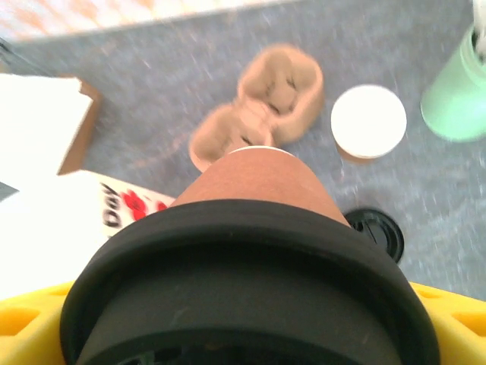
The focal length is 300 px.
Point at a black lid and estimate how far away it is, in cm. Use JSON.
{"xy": [372, 222], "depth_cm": 39.9}
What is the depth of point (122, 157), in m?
0.565
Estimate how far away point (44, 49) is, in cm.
67.8
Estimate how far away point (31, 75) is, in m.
0.669
